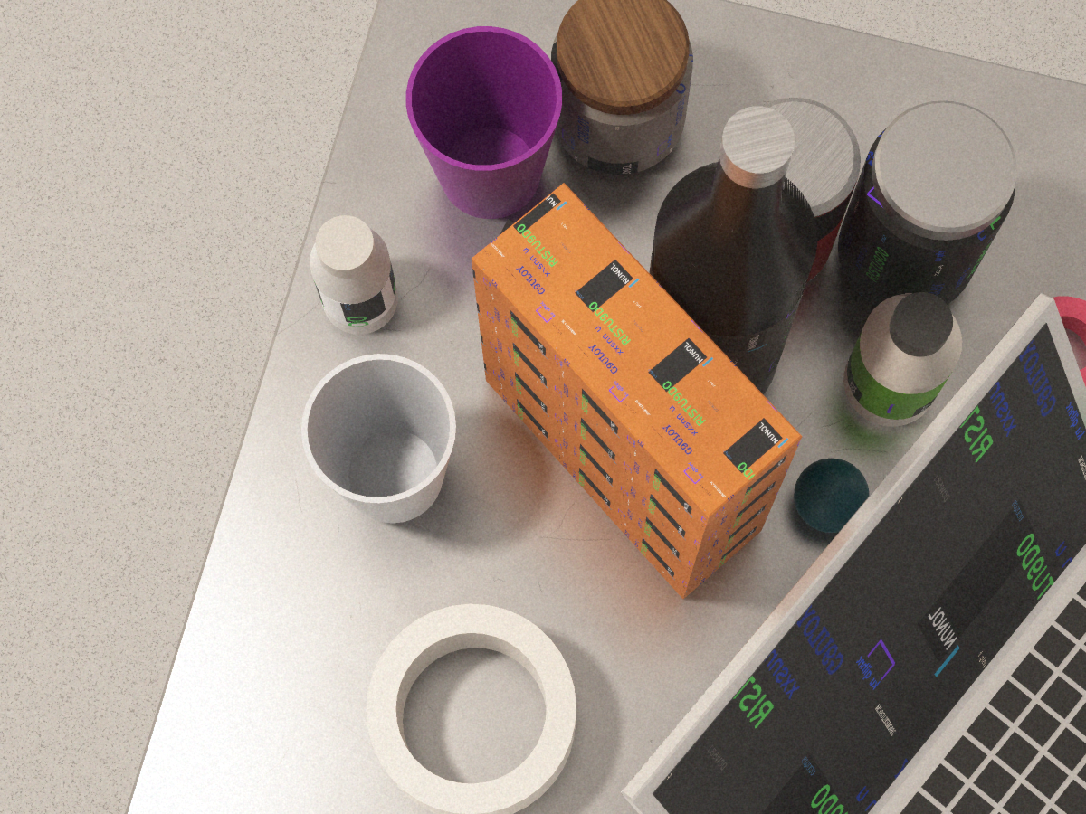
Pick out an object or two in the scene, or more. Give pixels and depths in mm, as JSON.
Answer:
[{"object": "cup", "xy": [485, 117], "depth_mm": 1185}]

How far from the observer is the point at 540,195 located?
1.188 meters

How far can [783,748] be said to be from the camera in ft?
3.254

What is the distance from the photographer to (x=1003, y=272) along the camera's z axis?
1.174m

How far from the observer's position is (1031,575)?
1085mm

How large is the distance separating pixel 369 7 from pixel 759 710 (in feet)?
4.163

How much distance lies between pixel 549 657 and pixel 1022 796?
0.254 meters

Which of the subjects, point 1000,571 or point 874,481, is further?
point 874,481

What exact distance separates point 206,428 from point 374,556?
867 mm

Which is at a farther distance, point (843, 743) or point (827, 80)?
point (827, 80)

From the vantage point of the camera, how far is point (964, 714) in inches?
43.15

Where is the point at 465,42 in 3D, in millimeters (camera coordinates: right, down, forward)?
(-41, -192, 1112)

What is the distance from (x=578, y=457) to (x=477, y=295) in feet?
0.395

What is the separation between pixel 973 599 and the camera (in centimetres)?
105.5

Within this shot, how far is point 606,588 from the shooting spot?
112.8 cm

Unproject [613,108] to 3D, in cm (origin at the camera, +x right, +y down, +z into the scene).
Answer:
(3.7, -15.6, 110.6)

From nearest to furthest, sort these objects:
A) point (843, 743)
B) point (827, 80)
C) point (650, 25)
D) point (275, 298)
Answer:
point (843, 743) → point (650, 25) → point (827, 80) → point (275, 298)

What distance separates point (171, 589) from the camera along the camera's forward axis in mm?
1928
